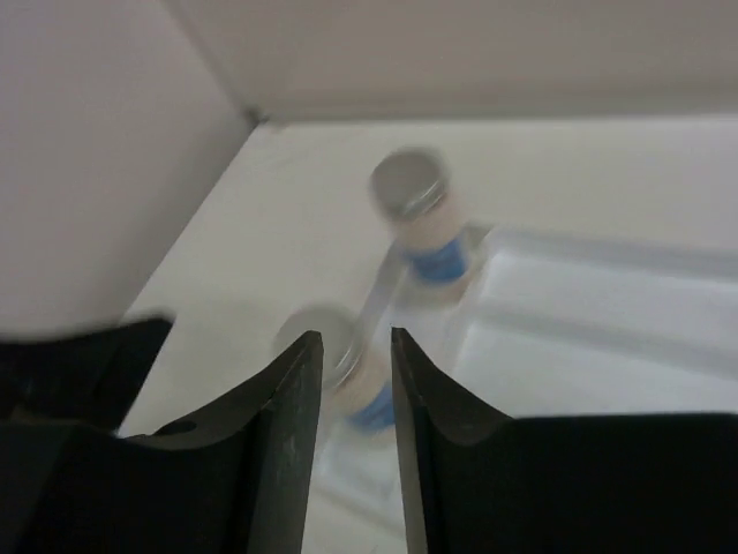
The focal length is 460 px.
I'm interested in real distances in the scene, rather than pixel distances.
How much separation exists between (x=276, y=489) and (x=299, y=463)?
2.3 centimetres

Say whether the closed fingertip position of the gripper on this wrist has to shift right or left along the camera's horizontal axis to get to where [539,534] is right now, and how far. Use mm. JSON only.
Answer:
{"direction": "right", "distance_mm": 16}

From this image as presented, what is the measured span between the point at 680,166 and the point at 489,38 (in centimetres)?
24.0

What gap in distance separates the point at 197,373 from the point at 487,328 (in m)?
0.325

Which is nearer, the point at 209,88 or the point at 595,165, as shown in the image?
the point at 595,165

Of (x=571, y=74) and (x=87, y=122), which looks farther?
(x=87, y=122)

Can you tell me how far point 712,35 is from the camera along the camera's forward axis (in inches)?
16.27

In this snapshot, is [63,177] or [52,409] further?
[63,177]

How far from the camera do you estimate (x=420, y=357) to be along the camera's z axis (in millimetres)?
114

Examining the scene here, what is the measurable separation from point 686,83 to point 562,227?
0.669 feet

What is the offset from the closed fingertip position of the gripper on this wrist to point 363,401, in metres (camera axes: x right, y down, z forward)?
(0.000, 0.063, 0.163)

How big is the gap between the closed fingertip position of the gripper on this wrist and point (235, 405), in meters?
0.068

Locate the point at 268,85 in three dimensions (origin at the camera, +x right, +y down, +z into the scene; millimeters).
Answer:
(-162, -308, 712)

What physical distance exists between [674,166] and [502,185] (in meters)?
0.163

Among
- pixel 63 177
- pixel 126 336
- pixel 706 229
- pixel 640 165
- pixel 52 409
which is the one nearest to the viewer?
pixel 52 409

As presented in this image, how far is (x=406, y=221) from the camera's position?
1.114 feet

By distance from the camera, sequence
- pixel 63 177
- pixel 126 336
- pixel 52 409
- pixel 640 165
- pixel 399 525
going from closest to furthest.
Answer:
pixel 52 409
pixel 126 336
pixel 399 525
pixel 640 165
pixel 63 177

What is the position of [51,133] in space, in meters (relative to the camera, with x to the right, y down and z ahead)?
(-0.406, -0.187, 0.568)

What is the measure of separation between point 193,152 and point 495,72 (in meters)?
0.495

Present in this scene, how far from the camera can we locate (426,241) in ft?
1.174

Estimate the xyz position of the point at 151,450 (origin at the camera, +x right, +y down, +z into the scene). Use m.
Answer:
(-0.020, 0.015, 0.041)

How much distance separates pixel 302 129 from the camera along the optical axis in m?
0.711

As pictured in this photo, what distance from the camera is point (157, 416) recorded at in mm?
503

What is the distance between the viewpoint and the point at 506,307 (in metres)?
0.417

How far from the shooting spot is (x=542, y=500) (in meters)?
0.030

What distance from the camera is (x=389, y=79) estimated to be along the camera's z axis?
0.604 meters

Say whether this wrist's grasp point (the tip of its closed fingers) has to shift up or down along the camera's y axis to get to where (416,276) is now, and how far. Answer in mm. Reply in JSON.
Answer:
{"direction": "up", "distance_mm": 23}
